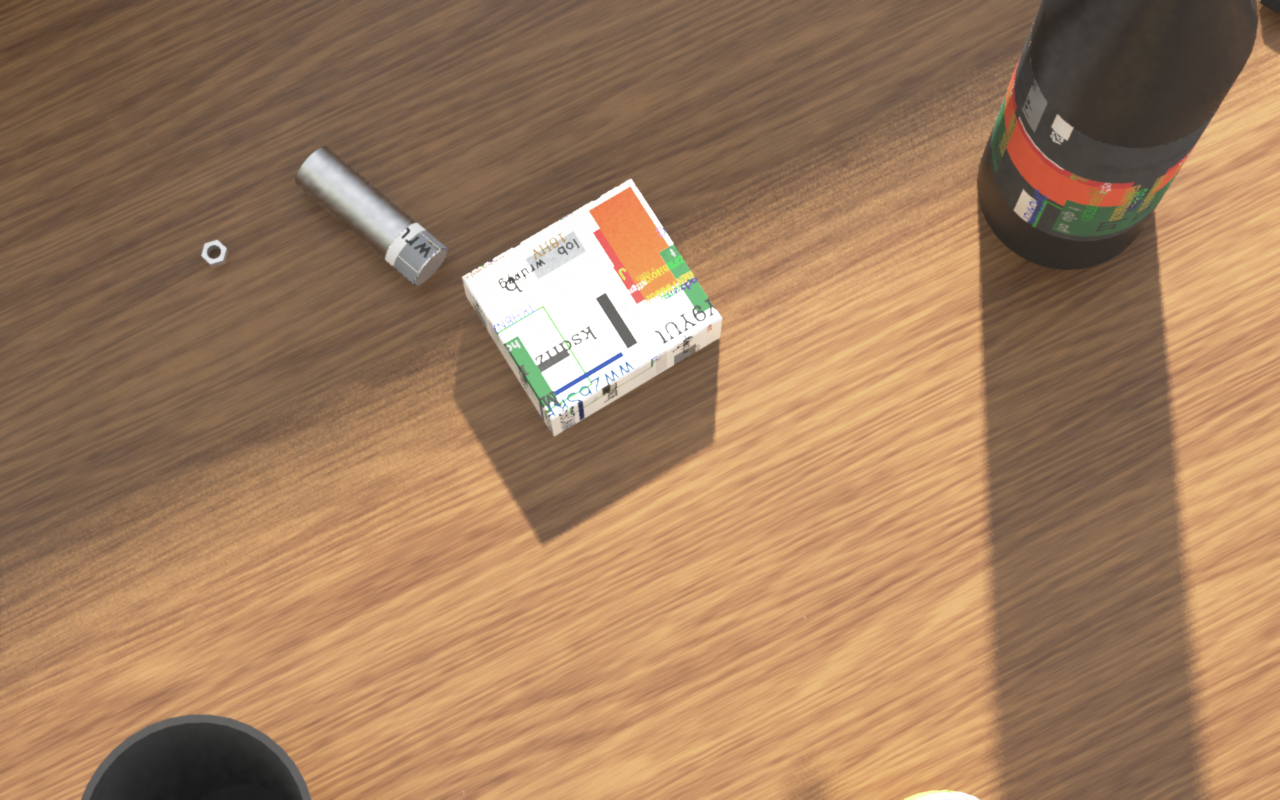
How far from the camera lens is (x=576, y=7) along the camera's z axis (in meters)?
1.059

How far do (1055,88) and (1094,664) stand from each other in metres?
0.252

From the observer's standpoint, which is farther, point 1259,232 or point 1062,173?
point 1259,232

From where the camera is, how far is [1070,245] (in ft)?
3.268

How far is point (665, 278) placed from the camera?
99.7cm

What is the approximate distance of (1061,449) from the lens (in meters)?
1.008

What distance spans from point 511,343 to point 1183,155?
0.919ft

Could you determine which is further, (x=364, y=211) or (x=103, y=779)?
(x=364, y=211)

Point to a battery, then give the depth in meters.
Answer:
(371, 215), 1.013 meters

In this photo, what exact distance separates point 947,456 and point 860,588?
68 millimetres

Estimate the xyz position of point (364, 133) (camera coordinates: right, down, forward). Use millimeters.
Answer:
(-120, -116, 1045)

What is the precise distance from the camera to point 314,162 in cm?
101.9

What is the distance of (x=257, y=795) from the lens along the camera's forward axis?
97.0cm

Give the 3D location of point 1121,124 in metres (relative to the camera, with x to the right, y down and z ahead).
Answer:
(0.173, -0.099, 0.863)

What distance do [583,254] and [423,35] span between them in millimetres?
136

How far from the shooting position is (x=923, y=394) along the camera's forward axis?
1.015 meters

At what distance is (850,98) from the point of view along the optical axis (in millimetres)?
1048
